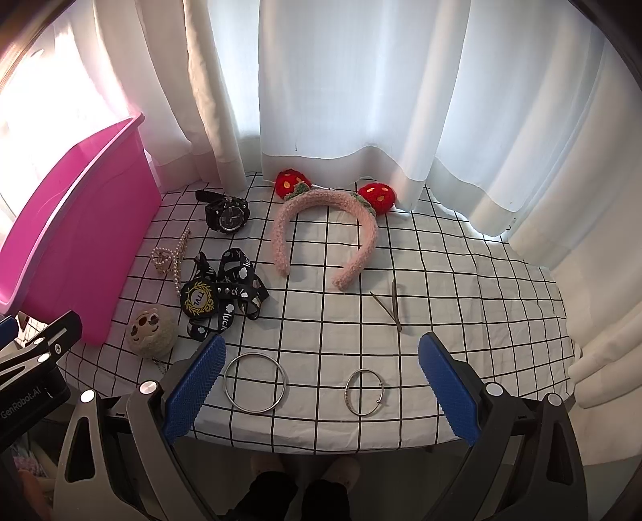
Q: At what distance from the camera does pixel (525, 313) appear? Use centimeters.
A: 29.7 cm
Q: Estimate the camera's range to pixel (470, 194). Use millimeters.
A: 339 mm
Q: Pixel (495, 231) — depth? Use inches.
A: 13.4 in
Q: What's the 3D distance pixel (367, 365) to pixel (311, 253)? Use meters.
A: 0.168 m
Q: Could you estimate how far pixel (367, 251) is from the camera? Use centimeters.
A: 31.7 cm
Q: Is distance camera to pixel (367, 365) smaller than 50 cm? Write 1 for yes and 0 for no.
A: 1
